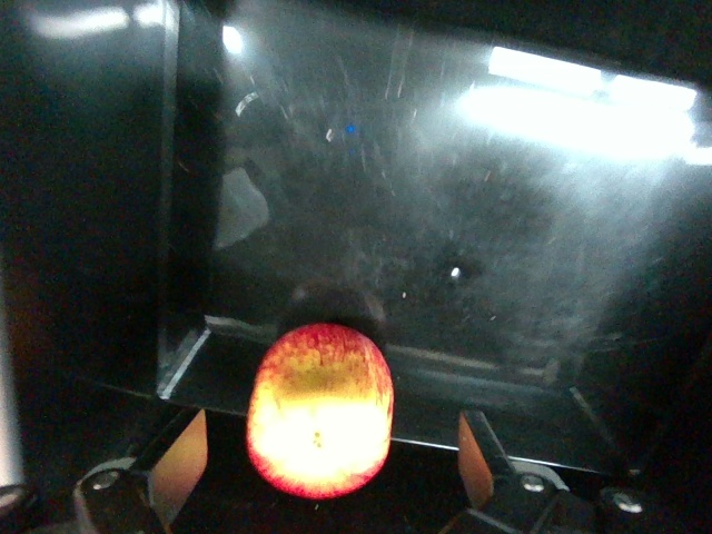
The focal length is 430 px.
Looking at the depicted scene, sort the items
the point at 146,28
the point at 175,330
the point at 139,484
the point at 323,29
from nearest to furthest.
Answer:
the point at 139,484 → the point at 146,28 → the point at 323,29 → the point at 175,330

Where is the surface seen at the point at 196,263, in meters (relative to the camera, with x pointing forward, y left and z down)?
(0.223, 0.084, -0.005)

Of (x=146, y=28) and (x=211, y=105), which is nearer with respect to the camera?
(x=146, y=28)

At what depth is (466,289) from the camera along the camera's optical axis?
227 millimetres

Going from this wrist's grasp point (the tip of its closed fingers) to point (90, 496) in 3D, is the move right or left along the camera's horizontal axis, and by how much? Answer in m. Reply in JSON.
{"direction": "left", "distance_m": 0.052}

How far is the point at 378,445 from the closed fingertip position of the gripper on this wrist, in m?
0.038

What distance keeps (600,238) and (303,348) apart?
157mm

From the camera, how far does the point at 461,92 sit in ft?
0.624

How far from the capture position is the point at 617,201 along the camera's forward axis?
208mm

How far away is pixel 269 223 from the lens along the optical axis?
215mm

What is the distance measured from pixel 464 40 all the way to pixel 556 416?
0.210 meters

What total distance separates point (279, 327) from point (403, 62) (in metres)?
0.146

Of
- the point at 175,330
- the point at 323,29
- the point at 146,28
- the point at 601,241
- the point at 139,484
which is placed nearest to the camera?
the point at 139,484

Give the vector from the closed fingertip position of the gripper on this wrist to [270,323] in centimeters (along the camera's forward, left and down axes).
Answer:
(7.1, 3.8, -3.4)

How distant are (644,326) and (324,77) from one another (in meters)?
0.210

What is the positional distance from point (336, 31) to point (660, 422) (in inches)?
10.89

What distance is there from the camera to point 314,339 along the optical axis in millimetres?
209

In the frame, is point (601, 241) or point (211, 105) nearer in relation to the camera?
point (211, 105)

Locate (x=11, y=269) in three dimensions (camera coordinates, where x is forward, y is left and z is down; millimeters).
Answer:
(128, 104, -1)

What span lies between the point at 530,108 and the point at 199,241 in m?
0.170

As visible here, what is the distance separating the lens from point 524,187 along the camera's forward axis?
0.207 m

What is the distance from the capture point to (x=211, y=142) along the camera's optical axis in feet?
0.658

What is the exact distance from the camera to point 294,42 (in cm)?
18.6

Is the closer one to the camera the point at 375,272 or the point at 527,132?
the point at 527,132

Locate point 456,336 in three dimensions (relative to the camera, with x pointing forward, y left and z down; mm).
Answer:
(238, -54, 36)

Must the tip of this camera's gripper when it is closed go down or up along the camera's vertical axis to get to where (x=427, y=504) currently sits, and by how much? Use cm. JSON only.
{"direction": "down", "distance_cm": 6.8}

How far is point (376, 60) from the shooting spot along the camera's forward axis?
18.8 cm
